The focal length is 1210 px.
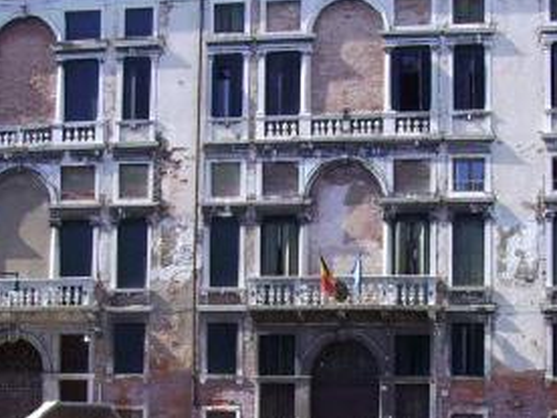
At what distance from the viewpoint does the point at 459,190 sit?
3358 centimetres

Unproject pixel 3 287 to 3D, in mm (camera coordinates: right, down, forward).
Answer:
(-7838, 2252, 34539)

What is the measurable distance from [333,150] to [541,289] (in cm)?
697

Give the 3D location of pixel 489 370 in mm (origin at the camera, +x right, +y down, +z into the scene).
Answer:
(5758, 4398, 32512)

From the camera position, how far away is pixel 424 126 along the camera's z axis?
33.9m

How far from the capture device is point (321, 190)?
34309 millimetres

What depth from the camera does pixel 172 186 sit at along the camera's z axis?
34971 millimetres

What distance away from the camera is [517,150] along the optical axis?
110 feet

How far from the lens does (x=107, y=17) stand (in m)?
36.1

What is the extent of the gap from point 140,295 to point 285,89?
23.7 ft

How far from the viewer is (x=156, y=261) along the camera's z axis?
34.6m

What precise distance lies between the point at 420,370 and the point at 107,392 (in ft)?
29.1

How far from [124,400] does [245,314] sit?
4256 mm

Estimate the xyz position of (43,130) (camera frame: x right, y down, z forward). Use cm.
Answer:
(-684, -227, 3564)

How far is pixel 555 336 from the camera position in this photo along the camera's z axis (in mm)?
32582

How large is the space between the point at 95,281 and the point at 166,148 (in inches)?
171

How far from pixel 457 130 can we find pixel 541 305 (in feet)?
17.9

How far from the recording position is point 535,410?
3217 cm
